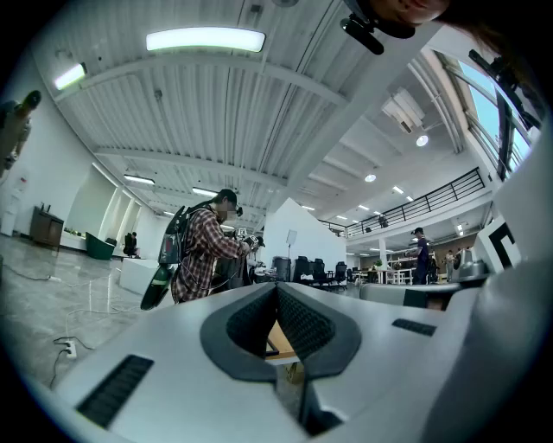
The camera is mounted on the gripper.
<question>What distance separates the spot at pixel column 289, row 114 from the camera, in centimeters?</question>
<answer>Its depth is about 160.1 centimeters.</answer>
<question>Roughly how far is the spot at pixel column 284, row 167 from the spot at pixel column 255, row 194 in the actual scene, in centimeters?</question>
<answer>Best guess: 144.2 centimeters.</answer>
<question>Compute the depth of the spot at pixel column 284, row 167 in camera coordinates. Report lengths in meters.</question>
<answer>About 2.690 meters from the camera.</answer>
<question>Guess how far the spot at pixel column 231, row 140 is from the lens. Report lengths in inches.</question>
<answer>Roughly 82.3 inches.</answer>
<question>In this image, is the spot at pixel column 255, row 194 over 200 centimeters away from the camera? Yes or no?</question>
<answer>yes</answer>
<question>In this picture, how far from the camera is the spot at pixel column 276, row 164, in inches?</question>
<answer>The camera is 103.9 inches from the spot at pixel column 276, row 164.</answer>
